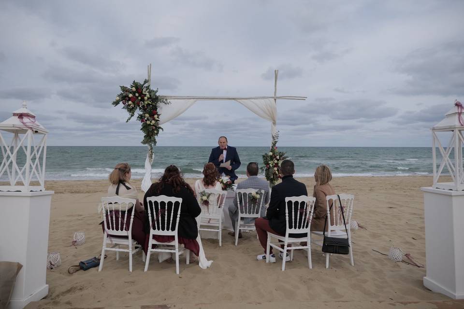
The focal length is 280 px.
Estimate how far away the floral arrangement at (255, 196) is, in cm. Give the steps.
Opposite edges: (256, 190), (256, 203)
Physical size ≈ 21.1 cm
Size in the image = 203 - 190 = 13 px
Depth = focal length · physical size / size in the image = 280 · 21.1 / 13 = 454.5 cm
